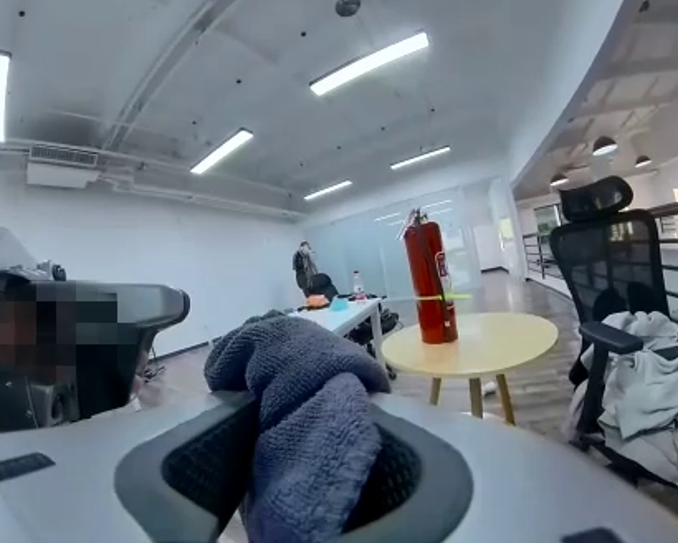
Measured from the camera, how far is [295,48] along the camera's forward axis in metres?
2.38

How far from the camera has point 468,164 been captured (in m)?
5.31

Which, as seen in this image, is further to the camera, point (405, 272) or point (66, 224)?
point (405, 272)

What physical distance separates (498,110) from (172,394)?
671.7 centimetres

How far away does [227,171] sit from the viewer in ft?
15.30

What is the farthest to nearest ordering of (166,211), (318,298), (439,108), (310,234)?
1. (310,234)
2. (439,108)
3. (166,211)
4. (318,298)

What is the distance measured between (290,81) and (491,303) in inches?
182.04

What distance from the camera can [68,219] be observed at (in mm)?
2292

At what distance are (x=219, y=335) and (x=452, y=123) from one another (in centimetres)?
653.5

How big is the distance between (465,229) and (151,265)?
643.6cm

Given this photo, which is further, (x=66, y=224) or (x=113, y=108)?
(x=66, y=224)

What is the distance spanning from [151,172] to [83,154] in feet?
4.12

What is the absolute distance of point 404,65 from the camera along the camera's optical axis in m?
3.05

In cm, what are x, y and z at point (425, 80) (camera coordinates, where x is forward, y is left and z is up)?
(347.8, -153.1, 309.4)

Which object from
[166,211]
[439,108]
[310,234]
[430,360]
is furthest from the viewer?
[310,234]

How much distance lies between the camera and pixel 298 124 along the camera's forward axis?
4088 mm

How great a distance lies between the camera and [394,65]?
3031 millimetres

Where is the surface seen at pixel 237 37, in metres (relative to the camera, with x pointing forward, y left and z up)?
(1.949, 1.005, 2.574)

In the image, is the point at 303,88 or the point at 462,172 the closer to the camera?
the point at 303,88

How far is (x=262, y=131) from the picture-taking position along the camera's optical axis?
3.97 meters

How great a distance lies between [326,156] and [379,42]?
128.28 inches

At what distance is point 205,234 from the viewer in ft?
14.73

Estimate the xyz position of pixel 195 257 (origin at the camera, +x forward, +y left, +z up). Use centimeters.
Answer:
(423.8, 270.0, 26.2)
